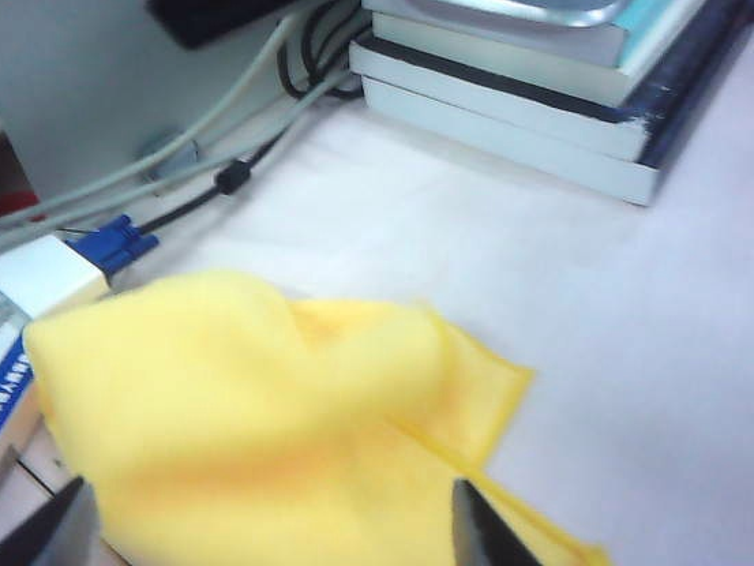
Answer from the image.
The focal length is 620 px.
Prompt: Which way, right or left in the camera's view, would the white adapter at (38, 278) move if kicked on the side turned away from the rag at (276, 431)?
Response: right

Prompt: To tow the rag at (276, 431) farther from the white adapter at (38, 278), which way should the robot drag it, left or right?
Response: right

